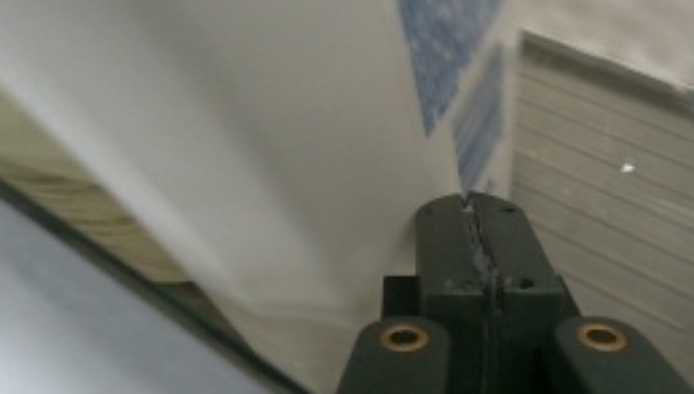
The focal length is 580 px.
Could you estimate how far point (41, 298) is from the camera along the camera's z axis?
0.629ft

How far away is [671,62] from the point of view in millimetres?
180

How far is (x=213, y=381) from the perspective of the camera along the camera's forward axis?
0.545ft

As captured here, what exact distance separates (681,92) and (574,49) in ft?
0.128

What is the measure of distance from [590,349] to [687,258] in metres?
0.114

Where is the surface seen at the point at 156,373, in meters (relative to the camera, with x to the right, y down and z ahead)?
(-0.053, 0.050, 0.171)

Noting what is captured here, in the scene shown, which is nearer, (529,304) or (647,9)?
(529,304)

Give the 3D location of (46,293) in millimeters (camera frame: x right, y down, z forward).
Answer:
(-93, 30, 192)

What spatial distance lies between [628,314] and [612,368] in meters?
0.102

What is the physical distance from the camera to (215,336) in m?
0.172

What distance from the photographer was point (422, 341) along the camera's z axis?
70 mm

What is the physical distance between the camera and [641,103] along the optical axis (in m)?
0.183

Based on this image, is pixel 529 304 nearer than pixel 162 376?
Yes

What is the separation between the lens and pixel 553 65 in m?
0.198

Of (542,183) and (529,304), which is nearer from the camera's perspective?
(529,304)

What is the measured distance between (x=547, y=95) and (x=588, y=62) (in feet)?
0.065

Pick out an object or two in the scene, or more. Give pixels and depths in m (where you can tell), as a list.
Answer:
- ribbed floor (639, 210): 0.165 m
- white bottle (250, 89)

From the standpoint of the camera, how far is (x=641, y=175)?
6.74 inches
